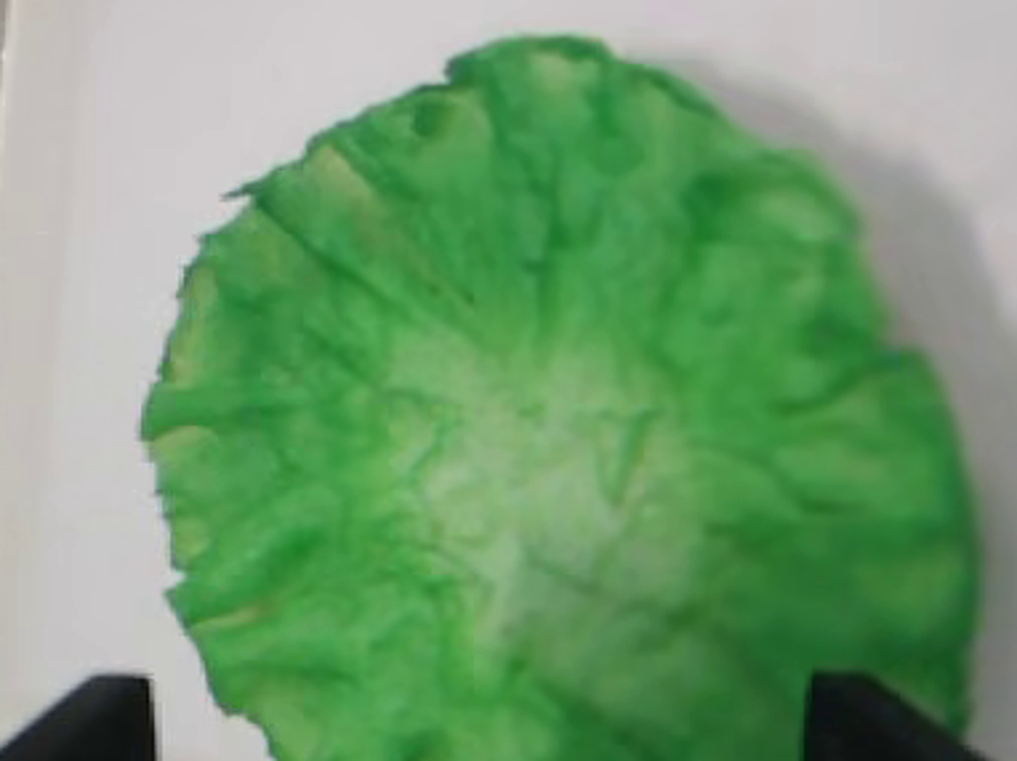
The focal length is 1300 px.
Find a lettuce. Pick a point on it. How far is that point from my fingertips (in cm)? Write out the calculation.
Where the fingertips would meet: at (477, 757), depth ≈ 12.2 cm
Lettuce: at (555, 453), depth ≈ 17.2 cm
Forward = object depth - fingertip depth = 17.2 - 12.2 = 5.0 cm
Right of the fingertips ≈ 1.0 cm
Down from the fingertips ≈ -3.0 cm
Distance = sqrt(forward^2 + right^2 + down^2) = sqrt(5.0^2 + 1.0^2 + (-3.0)^2) = 5.9 cm
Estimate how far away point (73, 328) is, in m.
0.235
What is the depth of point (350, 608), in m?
0.188
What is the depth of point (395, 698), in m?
0.183
